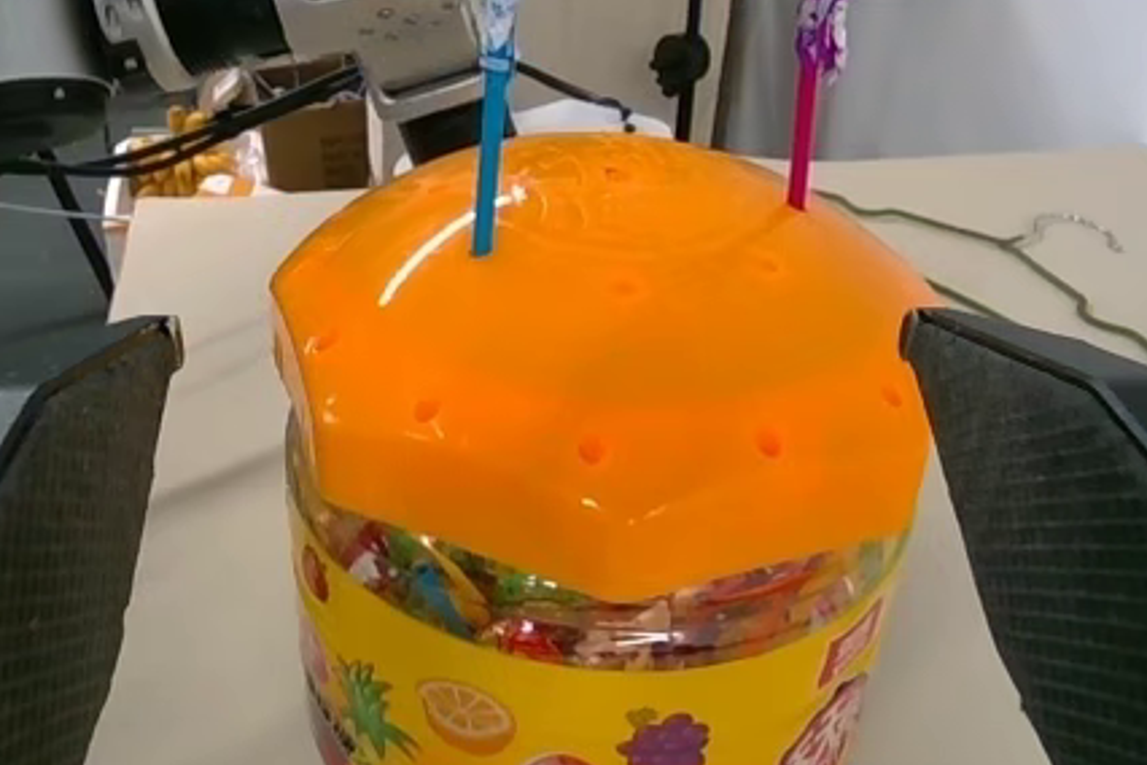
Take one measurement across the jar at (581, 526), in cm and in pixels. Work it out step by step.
Actual size: about 12.2 cm
Endpoints: (292, 526), (908, 526)
Apparent size = 908 - 292 = 616 px
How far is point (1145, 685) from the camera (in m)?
0.068
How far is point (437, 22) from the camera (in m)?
0.384
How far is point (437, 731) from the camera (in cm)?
21.1
